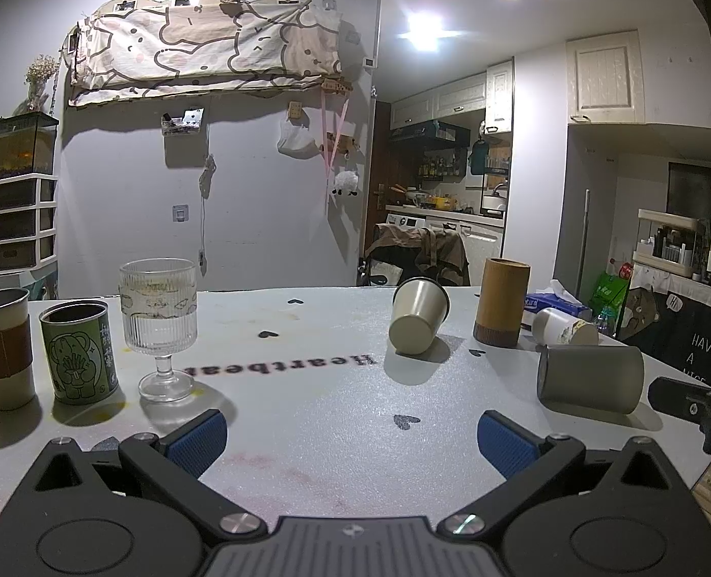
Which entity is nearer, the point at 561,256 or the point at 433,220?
the point at 561,256

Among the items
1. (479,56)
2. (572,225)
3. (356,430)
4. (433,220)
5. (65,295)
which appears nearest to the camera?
(356,430)

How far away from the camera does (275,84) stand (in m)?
1.12

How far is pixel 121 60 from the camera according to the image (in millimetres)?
897

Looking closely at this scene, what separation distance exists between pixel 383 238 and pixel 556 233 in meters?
0.95

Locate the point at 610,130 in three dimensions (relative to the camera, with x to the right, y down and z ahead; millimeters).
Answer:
(1194, -781, 1394)

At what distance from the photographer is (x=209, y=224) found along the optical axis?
3.902 ft

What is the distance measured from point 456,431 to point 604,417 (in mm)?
175

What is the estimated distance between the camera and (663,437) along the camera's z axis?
0.890ft

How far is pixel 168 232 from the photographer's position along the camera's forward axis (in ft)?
3.75

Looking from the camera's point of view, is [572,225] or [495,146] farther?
[495,146]

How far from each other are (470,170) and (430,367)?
2890 mm

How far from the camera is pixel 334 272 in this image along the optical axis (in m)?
1.39

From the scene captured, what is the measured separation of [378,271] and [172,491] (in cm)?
137.6

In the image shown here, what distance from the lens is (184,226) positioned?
1159 millimetres

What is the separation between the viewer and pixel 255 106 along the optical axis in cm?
114.0

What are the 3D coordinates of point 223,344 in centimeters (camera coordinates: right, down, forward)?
(-16.2, 6.7, 44.5)

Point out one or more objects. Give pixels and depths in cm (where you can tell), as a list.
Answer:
- ribbed stem glass (160, 329)
- green can (81, 352): 26.6 cm
